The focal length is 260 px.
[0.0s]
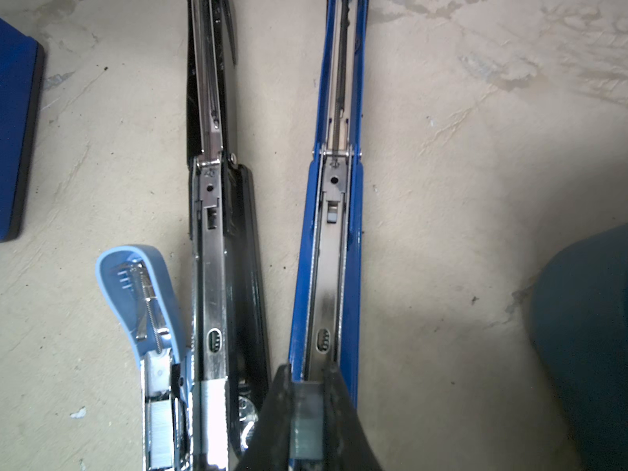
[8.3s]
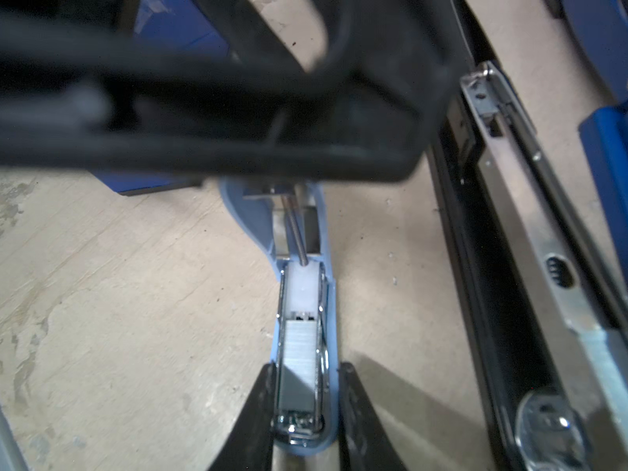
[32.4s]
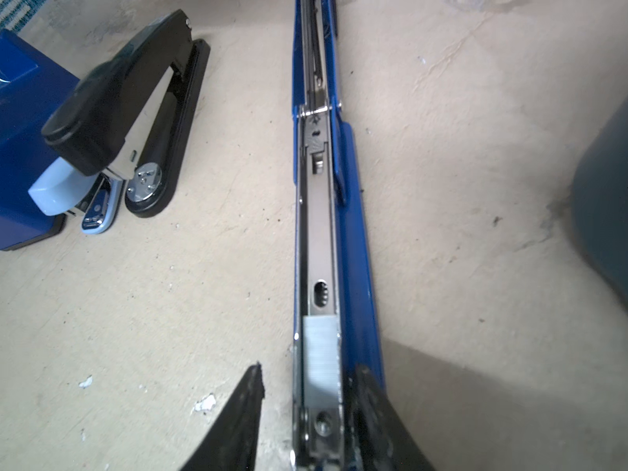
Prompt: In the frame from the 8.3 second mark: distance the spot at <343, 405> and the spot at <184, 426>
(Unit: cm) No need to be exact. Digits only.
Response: 7

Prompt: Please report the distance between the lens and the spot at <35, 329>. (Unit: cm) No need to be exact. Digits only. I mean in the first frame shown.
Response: 16

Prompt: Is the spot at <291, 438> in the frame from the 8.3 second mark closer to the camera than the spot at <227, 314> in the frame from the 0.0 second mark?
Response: Yes.

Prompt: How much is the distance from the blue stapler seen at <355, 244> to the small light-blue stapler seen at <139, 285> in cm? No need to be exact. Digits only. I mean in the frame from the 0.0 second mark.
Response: 11

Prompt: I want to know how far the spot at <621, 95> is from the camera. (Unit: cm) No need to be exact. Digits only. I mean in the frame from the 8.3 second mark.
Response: 11

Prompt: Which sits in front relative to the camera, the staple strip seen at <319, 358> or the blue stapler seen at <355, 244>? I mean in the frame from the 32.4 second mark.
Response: staple strip

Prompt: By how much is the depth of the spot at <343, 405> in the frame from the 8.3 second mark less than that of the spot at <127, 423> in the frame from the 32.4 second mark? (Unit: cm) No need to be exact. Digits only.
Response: 5

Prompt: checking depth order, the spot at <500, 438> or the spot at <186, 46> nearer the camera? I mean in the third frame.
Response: spot at <500, 438>

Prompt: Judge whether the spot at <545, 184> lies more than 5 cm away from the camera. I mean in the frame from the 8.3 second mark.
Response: Yes.

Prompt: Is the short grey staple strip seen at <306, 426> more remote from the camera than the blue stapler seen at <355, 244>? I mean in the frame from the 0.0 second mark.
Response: No.

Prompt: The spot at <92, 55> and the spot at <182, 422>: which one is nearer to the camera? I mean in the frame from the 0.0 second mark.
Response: spot at <182, 422>

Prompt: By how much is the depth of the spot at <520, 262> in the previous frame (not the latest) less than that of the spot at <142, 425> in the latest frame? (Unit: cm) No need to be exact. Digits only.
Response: 5

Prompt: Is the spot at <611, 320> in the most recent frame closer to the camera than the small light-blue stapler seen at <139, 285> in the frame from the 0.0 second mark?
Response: Yes.

